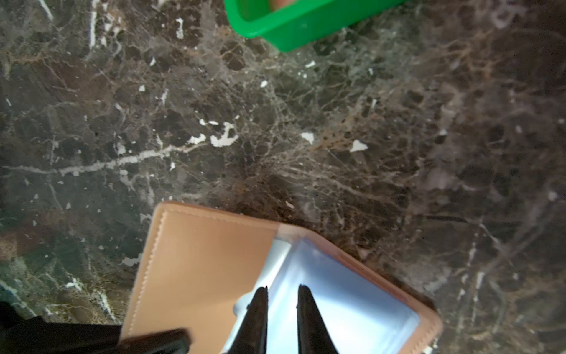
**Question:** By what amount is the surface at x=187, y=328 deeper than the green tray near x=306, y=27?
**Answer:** 2.4 centimetres

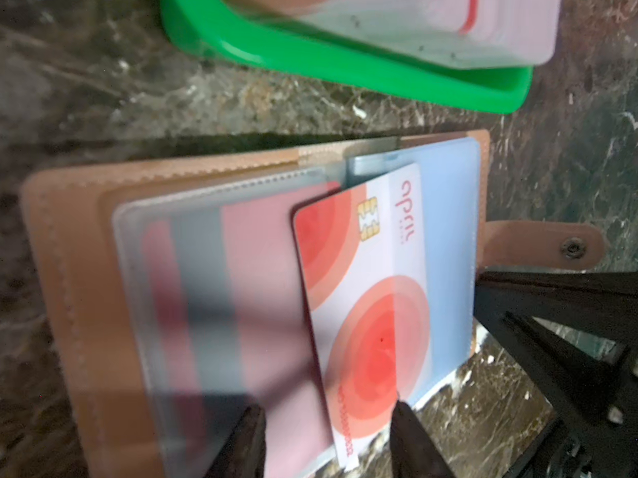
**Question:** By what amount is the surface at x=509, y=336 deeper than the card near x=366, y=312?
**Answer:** 3.9 centimetres

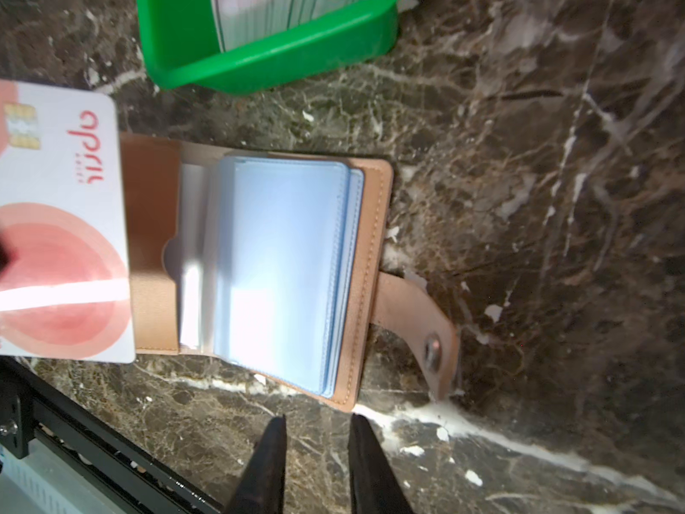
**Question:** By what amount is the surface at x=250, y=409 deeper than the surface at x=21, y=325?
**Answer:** 7.1 centimetres

